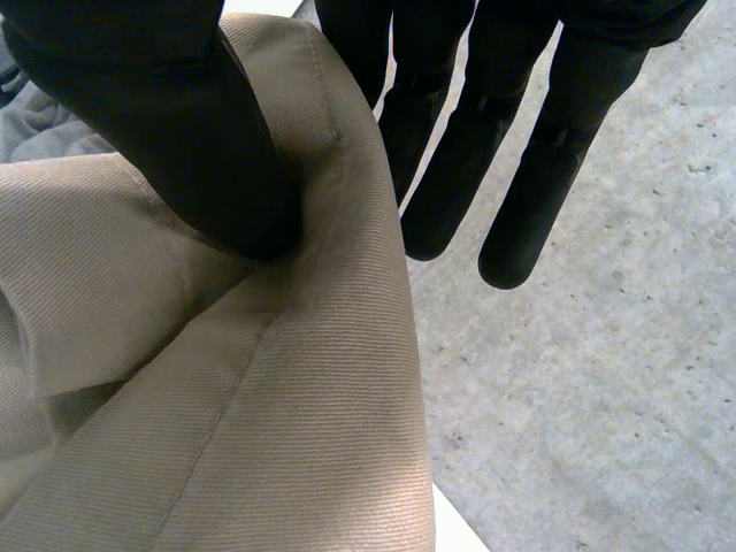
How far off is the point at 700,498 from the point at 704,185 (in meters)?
0.39

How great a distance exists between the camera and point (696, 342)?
55.8 cm

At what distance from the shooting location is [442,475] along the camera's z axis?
2.253 feet

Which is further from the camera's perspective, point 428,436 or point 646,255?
point 428,436

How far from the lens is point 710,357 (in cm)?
55.0

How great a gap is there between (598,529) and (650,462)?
0.11 meters

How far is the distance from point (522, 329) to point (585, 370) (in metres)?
0.10

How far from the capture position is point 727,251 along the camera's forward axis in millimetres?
551

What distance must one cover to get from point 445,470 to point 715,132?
23.15 inches

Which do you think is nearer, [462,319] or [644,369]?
[644,369]

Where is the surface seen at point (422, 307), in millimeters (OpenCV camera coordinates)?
(95, 57, 732)

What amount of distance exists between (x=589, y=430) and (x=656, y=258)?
9.64 inches

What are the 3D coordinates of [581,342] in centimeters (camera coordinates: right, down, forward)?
(29.9, 9.6, 62.0)

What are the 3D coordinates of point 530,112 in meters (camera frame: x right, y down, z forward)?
(0.253, -0.243, 0.685)

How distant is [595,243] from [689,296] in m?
0.13

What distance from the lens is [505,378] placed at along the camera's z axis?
662mm

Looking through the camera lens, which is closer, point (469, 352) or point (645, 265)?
point (645, 265)

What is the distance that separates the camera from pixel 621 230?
610 mm

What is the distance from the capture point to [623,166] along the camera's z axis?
61.5 centimetres

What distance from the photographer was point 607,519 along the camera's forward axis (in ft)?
1.91

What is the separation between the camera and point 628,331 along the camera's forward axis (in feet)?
1.95
